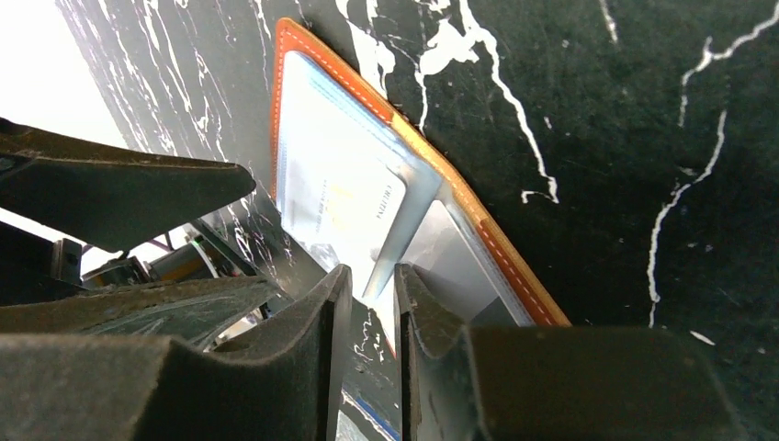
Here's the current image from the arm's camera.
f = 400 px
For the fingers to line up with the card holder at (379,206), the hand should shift 0.4 cm to the right.
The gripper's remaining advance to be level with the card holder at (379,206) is 1.2 cm.
